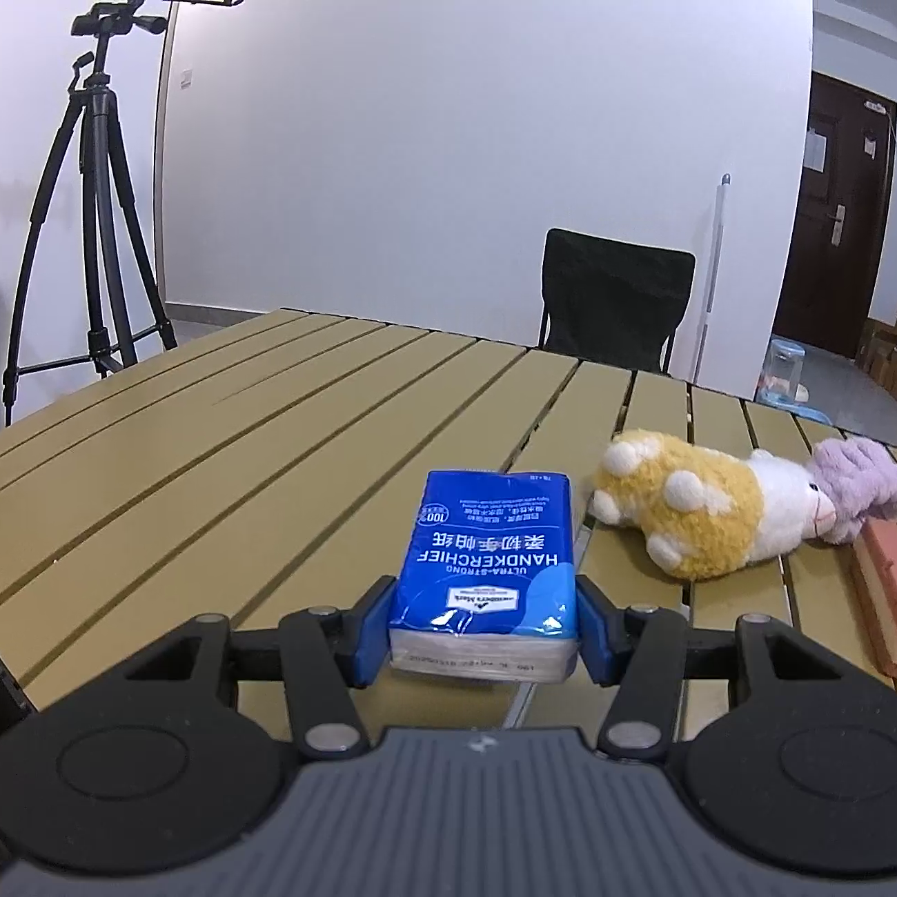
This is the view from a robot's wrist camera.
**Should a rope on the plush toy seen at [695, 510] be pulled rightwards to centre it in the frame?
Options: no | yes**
no

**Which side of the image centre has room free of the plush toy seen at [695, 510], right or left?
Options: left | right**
left

